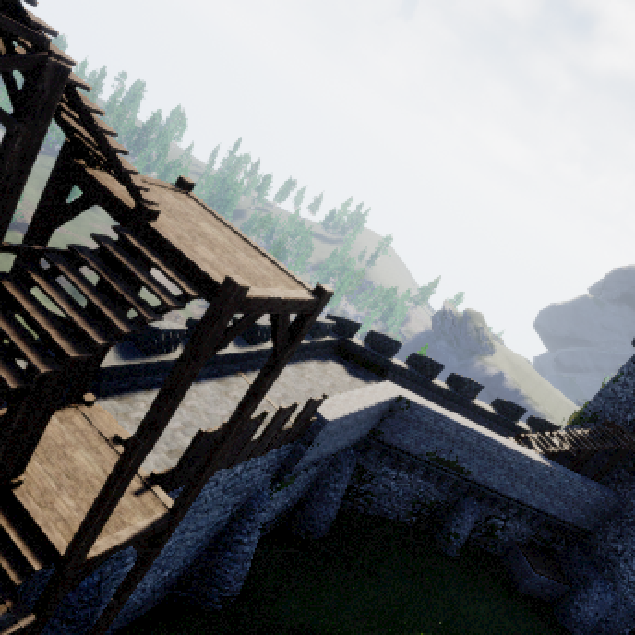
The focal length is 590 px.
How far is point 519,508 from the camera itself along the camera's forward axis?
3385 centimetres

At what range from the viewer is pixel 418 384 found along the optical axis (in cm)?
3296

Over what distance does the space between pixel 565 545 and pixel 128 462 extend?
3439 centimetres

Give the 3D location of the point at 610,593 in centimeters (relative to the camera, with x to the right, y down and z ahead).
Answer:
(1573, 1512, 3290)

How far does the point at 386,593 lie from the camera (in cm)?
2675

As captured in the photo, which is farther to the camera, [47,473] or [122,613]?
[122,613]

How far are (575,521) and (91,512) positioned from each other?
32.3m

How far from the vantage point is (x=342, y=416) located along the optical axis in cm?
2184

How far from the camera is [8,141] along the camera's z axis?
21.6ft

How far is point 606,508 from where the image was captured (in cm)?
3455

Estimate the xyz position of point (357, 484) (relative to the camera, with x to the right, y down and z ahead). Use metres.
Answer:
(1.96, 8.77, 30.51)

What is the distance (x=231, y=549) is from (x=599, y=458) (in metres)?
25.9

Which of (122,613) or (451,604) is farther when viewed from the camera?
(451,604)

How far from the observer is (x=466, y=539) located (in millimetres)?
32501

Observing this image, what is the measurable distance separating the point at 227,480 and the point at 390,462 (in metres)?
14.3

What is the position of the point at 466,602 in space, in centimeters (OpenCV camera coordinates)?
(720, 1411, 2898)

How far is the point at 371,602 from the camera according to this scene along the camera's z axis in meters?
25.8

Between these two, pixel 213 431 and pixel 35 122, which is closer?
pixel 35 122

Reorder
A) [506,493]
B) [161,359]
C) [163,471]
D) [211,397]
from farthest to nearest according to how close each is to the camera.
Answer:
[506,493] > [211,397] > [161,359] > [163,471]

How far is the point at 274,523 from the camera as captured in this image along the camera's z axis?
90.9 ft

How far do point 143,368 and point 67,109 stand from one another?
9.92 metres

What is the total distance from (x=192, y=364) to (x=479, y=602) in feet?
89.0

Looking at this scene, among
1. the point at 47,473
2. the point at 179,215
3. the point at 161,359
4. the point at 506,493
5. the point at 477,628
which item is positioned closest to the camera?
the point at 179,215
